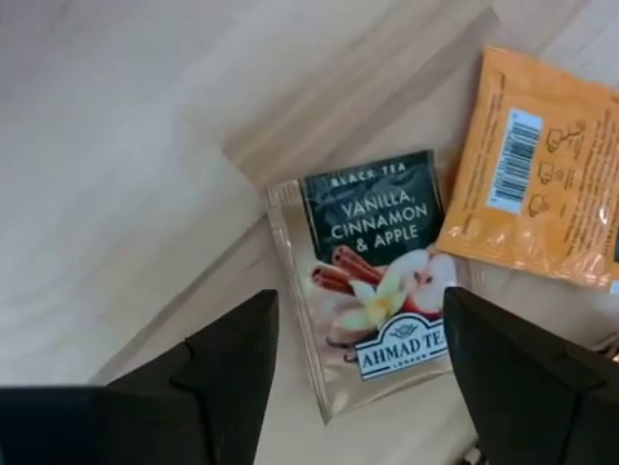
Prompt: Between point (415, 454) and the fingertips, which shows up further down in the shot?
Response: point (415, 454)

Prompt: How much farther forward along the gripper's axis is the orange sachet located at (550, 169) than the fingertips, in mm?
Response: approximately 35 mm

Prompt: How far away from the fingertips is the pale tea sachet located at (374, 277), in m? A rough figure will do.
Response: approximately 0.02 m

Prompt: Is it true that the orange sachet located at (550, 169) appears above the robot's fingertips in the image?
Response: yes

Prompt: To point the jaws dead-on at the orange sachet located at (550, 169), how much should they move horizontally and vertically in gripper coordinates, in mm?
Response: 61 mm to the right, then 30 mm up

